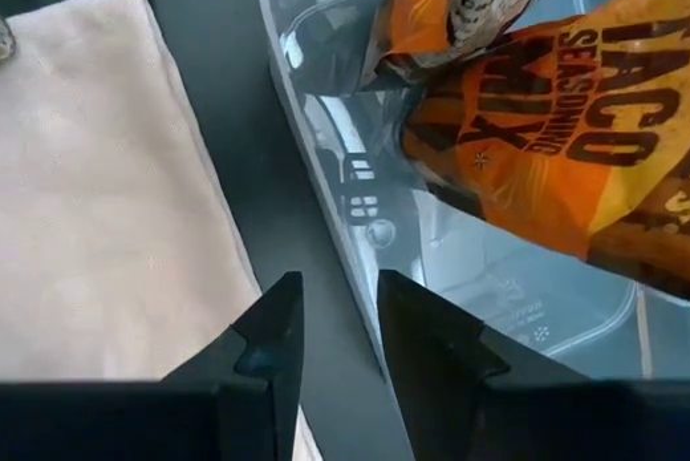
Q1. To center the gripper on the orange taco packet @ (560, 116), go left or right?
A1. right

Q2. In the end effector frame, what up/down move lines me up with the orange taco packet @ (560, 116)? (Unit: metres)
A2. 0.043 up

